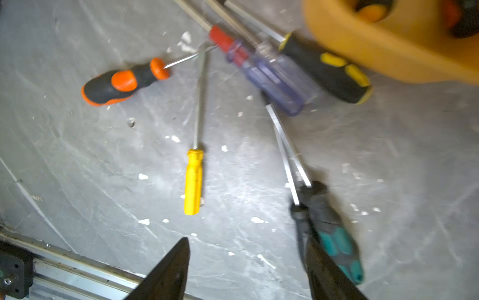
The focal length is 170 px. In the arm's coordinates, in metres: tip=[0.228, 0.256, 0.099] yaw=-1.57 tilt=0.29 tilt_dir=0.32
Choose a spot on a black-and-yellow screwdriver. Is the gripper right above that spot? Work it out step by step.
Black-and-yellow screwdriver: pixel (340, 77)
Where the gripper would land: (250, 182)
Offset right in the image ≈ 0.073 m
Offset up in the image ≈ 0.098 m
Image right, in the arm's axes = (cos(yaw), sin(yaw)) = (cos(-1.57), sin(-1.57)) = (0.001, -1.000)
Image up, in the arm's axes = (-sin(yaw), cos(yaw)) = (1.000, 0.001)
Move = offset right * image right + offset up * image up = 0.073 * (0.001, -1.000) + 0.098 * (1.000, 0.001) = (0.098, -0.073) m
New position = tip + move = (0.228, 0.256) + (0.098, -0.073) = (0.326, 0.183) m
Distance to move = sqrt(0.098^2 + (-0.073)^2) = 0.122 m
Lined up (within 0.02 m)? 0.122 >= 0.02, so no
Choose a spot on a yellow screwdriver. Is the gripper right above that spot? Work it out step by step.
Yellow screwdriver: pixel (195, 153)
Where the gripper would land: (250, 182)
Offset right in the image ≈ -0.058 m
Offset up in the image ≈ 0.031 m
Image right, in the arm's axes = (cos(yaw), sin(yaw)) = (cos(-1.57), sin(-1.57)) = (0.001, -1.000)
Image up, in the arm's axes = (-sin(yaw), cos(yaw)) = (1.000, 0.001)
Move = offset right * image right + offset up * image up = -0.058 * (0.001, -1.000) + 0.031 * (1.000, 0.001) = (0.031, 0.058) m
New position = tip + move = (0.228, 0.256) + (0.031, 0.058) = (0.259, 0.314) m
Distance to move = sqrt(0.031^2 + 0.058^2) = 0.066 m
Lined up (within 0.02 m)? 0.066 >= 0.02, so no
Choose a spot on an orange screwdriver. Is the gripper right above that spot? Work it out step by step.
Orange screwdriver: pixel (112, 88)
Where the gripper would land: (250, 182)
Offset right in the image ≈ -0.129 m
Offset up in the image ≈ 0.090 m
Image right, in the arm's axes = (cos(yaw), sin(yaw)) = (cos(-1.57), sin(-1.57)) = (0.001, -1.000)
Image up, in the arm's axes = (-sin(yaw), cos(yaw)) = (1.000, 0.001)
Move = offset right * image right + offset up * image up = -0.129 * (0.001, -1.000) + 0.090 * (1.000, 0.001) = (0.090, 0.129) m
New position = tip + move = (0.228, 0.256) + (0.090, 0.129) = (0.318, 0.385) m
Distance to move = sqrt(0.090^2 + 0.129^2) = 0.157 m
Lined up (within 0.02 m)? 0.157 >= 0.02, so no
